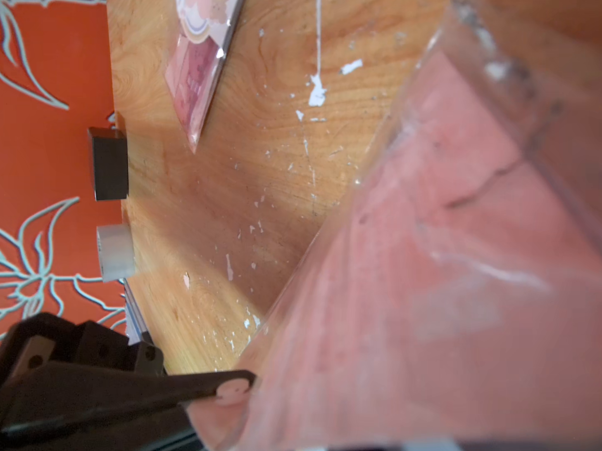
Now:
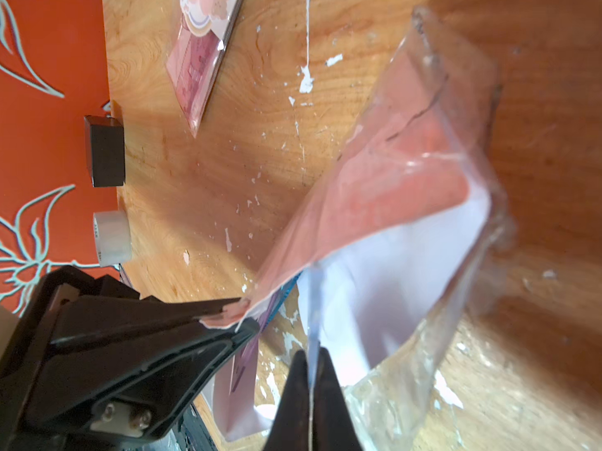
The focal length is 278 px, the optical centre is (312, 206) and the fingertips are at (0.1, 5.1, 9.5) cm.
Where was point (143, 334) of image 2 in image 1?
[117, 422]
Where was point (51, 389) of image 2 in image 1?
out of view
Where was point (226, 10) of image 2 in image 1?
[226, 13]
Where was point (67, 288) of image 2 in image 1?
[40, 341]
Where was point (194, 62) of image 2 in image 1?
[192, 72]
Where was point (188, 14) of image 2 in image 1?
[185, 19]
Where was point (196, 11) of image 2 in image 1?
[193, 16]
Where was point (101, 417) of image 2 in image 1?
out of view
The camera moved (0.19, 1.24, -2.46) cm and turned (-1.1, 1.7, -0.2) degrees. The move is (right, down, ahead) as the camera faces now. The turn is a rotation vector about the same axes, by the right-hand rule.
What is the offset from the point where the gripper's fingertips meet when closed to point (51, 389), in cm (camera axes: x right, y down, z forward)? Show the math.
In image 1: out of view, so can't triangulate
Estimated depth ≈ 10.3 cm
Right of the camera ≈ -9.7 cm
Down from the camera ≈ 6.4 cm
Offset = (right, down, depth) - fingertips = (-9.7, 6.4, 10.3) - (0.1, 5.1, 9.5) = (-9.8, 1.3, 0.8) cm
Would the fingertips close on that exact spot? no
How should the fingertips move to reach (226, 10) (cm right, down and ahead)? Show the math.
In image 1: (226, 13)
Lens distortion: small
With the camera's turn undone = (226, 13) rotated by (1.1, -1.7, 0.2) degrees = (216, 3)
Parallax in x = 216 - 226 = -10 px
Pixels from centre = 216 - 312 = -96 px
Depth = (focal length * move right - pixels from centre * move ahead) / parallax = (278 * 0.19 - (-96) * (-2.46)) / (-10) = (52.82 - 236.16) / (-10) = -183.34 / (-10) = 18.3 cm
Right of the camera ≈ -5.7 cm
Down from the camera ≈ -12.1 cm
Offset = (right, down, depth) - fingertips = (-5.7, -12.1, 18.3) - (0.1, 5.1, 9.5) = (-5.8, -17.2, 8.8) cm
Would the fingertips close on that exact spot? no
